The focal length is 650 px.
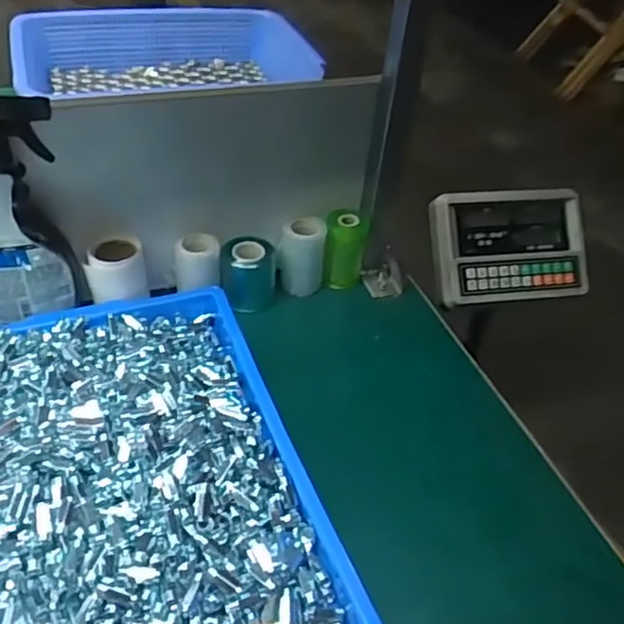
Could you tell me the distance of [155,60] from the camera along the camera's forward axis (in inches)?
35.95

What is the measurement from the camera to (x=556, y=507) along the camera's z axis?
55.5 cm

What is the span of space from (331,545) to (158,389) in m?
0.194

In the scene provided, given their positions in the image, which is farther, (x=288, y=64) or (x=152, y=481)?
(x=288, y=64)

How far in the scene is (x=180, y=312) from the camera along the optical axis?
2.213ft

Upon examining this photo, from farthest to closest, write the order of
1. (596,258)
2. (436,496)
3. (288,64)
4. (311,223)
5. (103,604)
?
1. (596,258)
2. (288,64)
3. (311,223)
4. (436,496)
5. (103,604)

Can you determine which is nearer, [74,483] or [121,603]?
[121,603]

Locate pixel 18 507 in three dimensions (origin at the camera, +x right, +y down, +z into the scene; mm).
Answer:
(-209, 139, 465)

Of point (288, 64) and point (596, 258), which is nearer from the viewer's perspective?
point (288, 64)

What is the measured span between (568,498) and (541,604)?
0.321 ft

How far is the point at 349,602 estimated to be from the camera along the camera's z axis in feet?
1.483

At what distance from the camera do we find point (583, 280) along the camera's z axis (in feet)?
3.344

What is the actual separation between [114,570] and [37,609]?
5.5cm

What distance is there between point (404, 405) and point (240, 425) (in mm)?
195

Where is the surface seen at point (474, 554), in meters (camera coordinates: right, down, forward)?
(0.138, 0.207, 0.556)

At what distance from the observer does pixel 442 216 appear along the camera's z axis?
3.269 ft

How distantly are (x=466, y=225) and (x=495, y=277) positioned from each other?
0.092 metres

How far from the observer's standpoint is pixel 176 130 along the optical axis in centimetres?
66.7

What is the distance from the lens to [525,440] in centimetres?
60.9

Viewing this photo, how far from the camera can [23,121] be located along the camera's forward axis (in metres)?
0.540

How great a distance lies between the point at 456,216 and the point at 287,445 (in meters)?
0.566

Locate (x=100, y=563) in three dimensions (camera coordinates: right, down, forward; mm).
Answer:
(-146, 174, 450)

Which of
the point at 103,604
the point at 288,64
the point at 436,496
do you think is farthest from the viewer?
the point at 288,64
